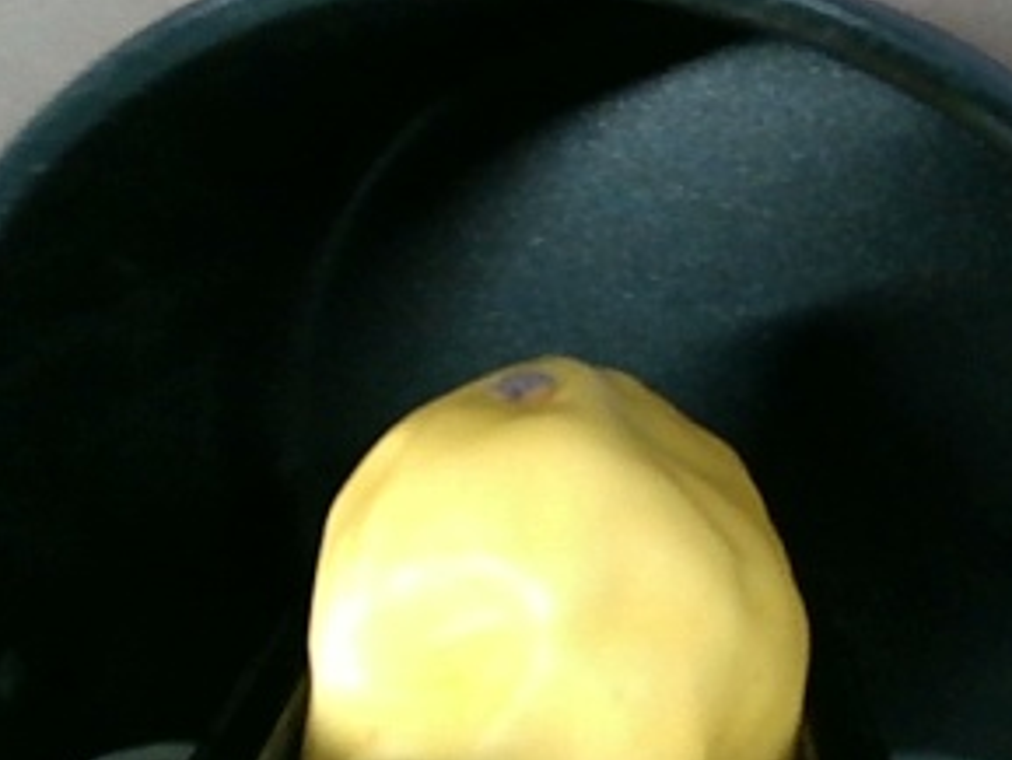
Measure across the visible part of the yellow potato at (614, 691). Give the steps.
Real size ~ 4.4 cm
Edges: (313, 691), (803, 691)
Size in pixels = 803 - 313 = 490 px
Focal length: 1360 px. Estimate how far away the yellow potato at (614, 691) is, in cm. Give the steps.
Distance from the camera = focal length * real size / size in pixels = 1360 * 4.4 / 490 = 12.2 cm
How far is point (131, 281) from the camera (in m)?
0.176
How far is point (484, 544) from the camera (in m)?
0.117
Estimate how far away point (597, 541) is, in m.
0.117
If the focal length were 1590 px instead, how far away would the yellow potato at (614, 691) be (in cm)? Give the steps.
Distance from the camera = focal length * real size / size in pixels = 1590 * 4.4 / 490 = 14.3 cm
